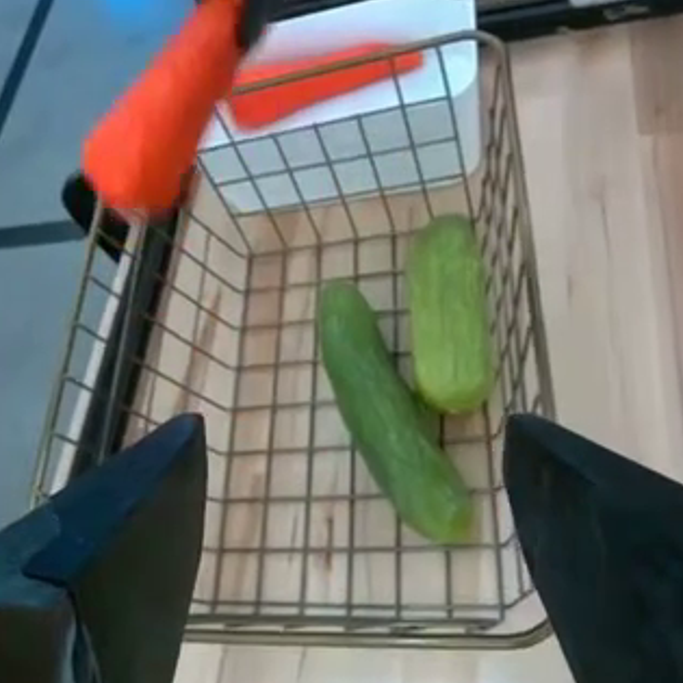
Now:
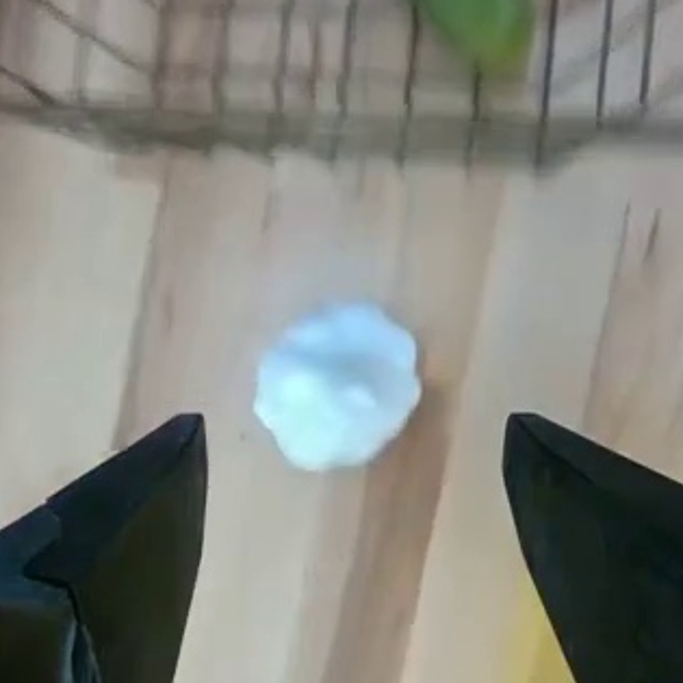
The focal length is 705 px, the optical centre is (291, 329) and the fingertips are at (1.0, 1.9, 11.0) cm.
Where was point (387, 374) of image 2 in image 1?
out of view
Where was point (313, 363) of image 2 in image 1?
out of view
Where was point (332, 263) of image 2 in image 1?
out of view
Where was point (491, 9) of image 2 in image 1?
[440, 510]
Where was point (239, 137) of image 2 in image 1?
[276, 619]
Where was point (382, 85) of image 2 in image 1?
[380, 558]
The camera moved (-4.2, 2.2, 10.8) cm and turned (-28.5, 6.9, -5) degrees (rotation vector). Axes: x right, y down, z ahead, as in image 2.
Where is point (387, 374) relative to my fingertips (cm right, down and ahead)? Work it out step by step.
Same point in image 1: out of view, so can't triangulate
Estimated depth: about 23.7 cm
Right of the camera = (x - centre x) * depth / focal length = (387 - 291) * 23.7 / 705 = 3.2 cm
Down from the camera = (y - centre y) * depth / focal length = (374 - 329) * 23.7 / 705 = 1.5 cm
From the fingertips = (right, down, depth) - fingertips = (3.2, 1.5, 23.7) - (1.0, 1.9, 11.0) = (2.2, -0.4, 12.7) cm
Between the fingers? no
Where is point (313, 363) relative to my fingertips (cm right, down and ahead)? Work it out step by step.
Same point in image 1: out of view, so can't triangulate
Estimated depth: about 23.1 cm
Right of the camera = (x - centre x) * depth / focal length = (313 - 291) * 23.1 / 705 = 0.7 cm
Down from the camera = (y - centre y) * depth / focal length = (363 - 329) * 23.1 / 705 = 1.1 cm
From the fingertips = (right, down, depth) - fingertips = (0.7, 1.1, 23.1) - (1.0, 1.9, 11.0) = (-0.3, -0.8, 12.1) cm
Between the fingers? no
